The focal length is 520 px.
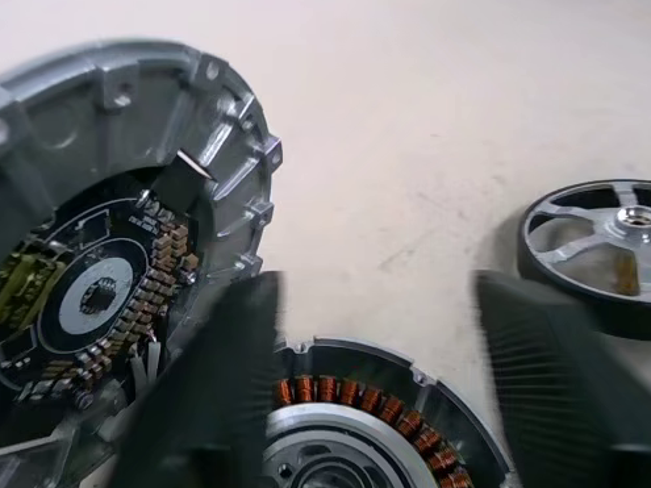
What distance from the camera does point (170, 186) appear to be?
0.10 metres

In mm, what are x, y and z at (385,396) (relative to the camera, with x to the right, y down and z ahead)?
(17, 42, 142)

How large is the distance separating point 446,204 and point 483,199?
0.73 inches

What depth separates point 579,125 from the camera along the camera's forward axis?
290mm

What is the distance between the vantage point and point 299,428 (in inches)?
5.21

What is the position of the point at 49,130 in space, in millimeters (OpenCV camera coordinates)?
(-34, -14, 64)

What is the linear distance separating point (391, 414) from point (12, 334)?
0.09 m

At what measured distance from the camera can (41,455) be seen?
0.10 metres

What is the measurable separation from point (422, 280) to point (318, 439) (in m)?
0.09

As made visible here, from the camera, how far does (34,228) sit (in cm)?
7.2

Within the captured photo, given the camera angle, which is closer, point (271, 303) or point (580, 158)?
point (271, 303)

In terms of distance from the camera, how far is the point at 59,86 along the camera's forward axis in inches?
2.45

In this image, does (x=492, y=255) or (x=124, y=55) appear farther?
(x=492, y=255)

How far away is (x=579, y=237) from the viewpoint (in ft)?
0.66

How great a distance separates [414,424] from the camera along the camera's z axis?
136 millimetres

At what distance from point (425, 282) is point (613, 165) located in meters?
0.14

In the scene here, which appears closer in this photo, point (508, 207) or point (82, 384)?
point (82, 384)
